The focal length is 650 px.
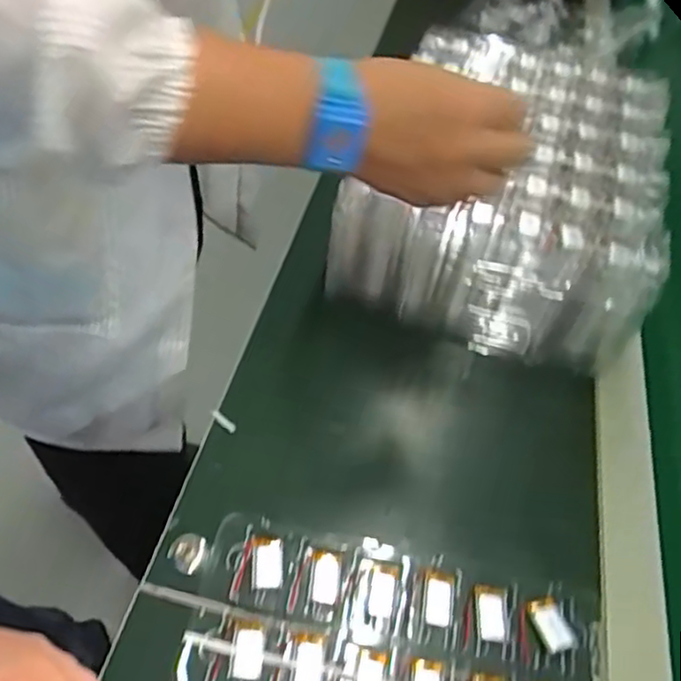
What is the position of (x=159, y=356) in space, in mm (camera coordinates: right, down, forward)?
(-156, 14, 560)

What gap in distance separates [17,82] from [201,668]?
0.327 m

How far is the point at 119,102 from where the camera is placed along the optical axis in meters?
0.295

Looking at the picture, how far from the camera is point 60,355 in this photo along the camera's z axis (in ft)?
1.779

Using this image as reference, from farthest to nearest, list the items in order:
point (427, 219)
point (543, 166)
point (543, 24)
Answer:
point (543, 24), point (543, 166), point (427, 219)

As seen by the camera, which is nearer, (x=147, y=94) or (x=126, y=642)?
(x=147, y=94)

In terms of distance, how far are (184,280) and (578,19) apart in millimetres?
833

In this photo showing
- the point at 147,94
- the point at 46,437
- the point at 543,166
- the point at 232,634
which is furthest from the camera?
the point at 46,437

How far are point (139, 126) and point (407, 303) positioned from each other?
316 millimetres

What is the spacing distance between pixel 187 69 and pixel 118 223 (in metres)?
0.187

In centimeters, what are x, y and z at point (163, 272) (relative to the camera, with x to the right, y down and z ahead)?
(-13.8, -5.3, 51.0)

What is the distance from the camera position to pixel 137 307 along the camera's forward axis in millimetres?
526

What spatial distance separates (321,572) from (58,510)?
87.6 cm

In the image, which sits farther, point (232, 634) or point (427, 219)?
point (427, 219)

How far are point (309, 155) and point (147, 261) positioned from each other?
0.196 meters

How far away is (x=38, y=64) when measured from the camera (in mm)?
276

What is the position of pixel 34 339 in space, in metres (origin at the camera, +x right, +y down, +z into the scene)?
(-0.246, -0.001, 0.523)

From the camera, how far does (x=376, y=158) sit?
0.362 m

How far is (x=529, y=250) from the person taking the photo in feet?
1.654

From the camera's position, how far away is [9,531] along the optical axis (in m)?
1.122

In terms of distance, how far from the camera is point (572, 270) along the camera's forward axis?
1.634 ft

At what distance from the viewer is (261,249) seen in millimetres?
812
